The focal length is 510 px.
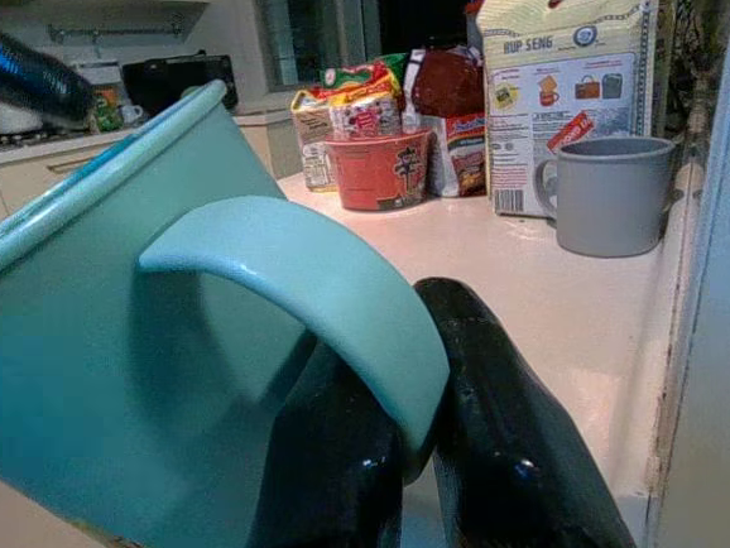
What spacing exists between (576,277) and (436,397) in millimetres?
344

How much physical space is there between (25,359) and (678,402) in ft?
0.503

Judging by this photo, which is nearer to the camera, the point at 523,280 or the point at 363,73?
the point at 523,280

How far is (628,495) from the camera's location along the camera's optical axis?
163 mm

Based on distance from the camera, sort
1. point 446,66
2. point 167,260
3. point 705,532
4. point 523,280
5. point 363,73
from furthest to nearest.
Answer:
point 363,73
point 446,66
point 523,280
point 705,532
point 167,260

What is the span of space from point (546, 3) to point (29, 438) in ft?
1.754

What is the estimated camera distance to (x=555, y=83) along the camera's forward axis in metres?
0.445

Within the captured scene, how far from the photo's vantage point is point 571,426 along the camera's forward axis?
63 mm

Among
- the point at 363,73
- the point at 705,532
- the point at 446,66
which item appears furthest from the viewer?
the point at 363,73

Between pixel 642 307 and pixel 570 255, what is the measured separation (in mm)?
105

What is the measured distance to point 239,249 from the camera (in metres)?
0.065

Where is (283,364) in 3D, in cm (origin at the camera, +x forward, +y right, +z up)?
(9.6, -1.6, -1.7)

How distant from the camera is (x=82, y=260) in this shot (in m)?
0.067

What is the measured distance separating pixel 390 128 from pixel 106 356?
0.634 metres

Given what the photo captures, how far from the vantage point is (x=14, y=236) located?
0.061 metres

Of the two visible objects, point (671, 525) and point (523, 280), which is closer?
point (671, 525)

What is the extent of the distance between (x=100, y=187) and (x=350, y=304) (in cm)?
3.8

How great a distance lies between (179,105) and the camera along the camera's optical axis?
0.087 metres

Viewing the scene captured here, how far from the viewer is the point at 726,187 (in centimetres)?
11.5

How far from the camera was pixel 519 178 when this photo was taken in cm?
49.8

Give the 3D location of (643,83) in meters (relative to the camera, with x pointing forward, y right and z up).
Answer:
(0.412, 0.229, 0.157)

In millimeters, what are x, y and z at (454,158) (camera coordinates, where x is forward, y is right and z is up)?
(595, 105, 136)

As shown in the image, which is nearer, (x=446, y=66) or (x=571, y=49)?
(x=571, y=49)
